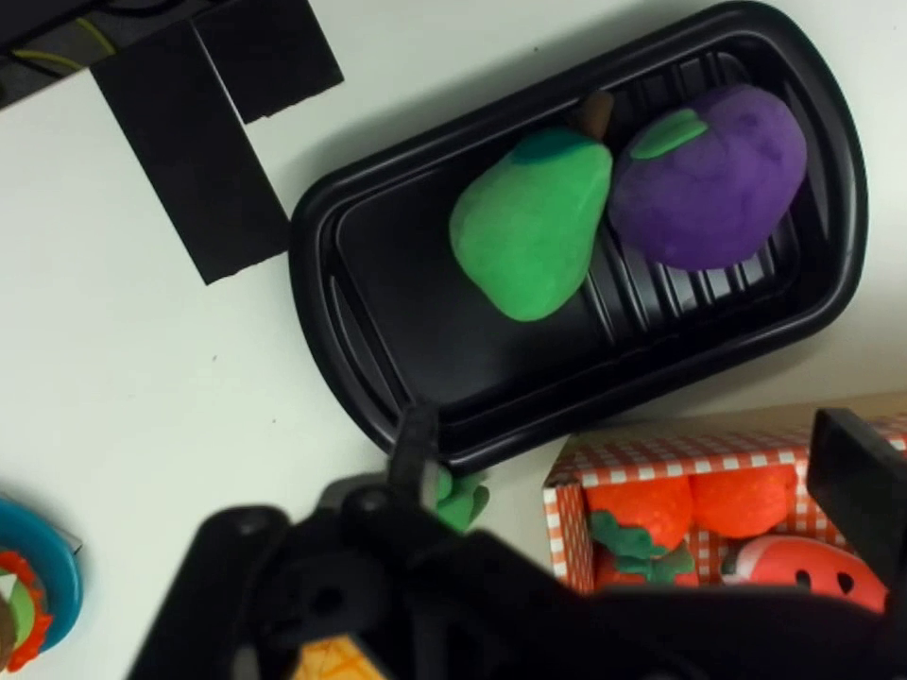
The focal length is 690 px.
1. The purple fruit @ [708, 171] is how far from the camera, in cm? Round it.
I'd say 27 cm.
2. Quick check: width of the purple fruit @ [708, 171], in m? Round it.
I'd say 0.06 m.
